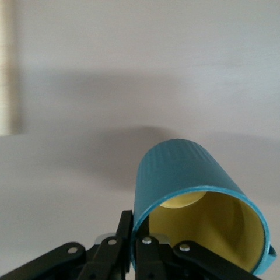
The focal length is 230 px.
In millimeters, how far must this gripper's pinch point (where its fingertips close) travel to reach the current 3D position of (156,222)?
51

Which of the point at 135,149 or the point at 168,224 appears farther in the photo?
the point at 135,149

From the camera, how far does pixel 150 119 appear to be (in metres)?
0.292

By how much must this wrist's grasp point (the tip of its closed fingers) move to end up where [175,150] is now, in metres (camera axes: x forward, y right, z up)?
(0.020, 0.032, 0.052)

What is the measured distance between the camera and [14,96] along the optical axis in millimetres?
296

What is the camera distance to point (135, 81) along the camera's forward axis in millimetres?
282

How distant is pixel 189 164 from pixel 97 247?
0.077 metres

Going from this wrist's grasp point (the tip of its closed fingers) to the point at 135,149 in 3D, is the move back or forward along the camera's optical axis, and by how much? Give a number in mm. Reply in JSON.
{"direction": "forward", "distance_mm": 140}

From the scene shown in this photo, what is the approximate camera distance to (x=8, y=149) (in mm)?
327

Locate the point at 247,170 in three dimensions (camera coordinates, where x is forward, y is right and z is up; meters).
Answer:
(0.293, 0.142, -0.040)

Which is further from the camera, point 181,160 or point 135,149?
point 135,149

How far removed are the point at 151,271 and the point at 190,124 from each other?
0.726 feet

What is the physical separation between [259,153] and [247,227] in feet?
0.524

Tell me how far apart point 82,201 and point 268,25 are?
0.330m

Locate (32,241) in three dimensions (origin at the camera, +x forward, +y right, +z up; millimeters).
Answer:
(363, -171, -162)

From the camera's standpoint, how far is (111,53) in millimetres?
278

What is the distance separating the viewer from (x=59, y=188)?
0.333m

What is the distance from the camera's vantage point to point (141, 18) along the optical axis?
26.4cm

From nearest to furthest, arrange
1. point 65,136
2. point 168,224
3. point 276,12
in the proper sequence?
point 168,224
point 276,12
point 65,136

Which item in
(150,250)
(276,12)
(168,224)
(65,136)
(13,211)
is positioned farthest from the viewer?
(13,211)

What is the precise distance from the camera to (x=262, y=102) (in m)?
0.270

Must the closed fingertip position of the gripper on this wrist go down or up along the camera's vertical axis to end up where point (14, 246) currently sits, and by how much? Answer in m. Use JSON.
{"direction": "down", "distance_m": 0.112}

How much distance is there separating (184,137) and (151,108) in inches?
2.24

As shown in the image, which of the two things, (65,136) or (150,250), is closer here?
(150,250)

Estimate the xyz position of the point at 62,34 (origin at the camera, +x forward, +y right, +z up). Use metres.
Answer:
(0.279, -0.095, 0.129)

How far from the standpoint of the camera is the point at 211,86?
0.894ft

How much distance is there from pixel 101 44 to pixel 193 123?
0.495ft
